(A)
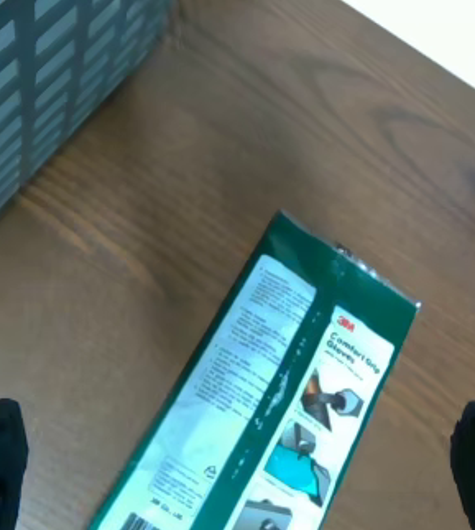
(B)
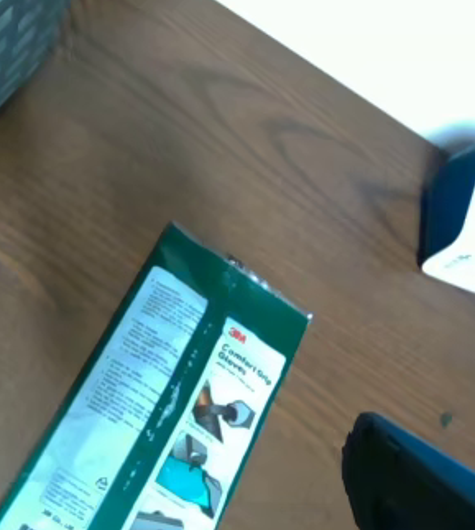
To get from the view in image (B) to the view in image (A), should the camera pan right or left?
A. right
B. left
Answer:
B
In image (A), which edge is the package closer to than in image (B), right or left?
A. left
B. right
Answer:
B
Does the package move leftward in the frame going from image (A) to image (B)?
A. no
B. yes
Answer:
B
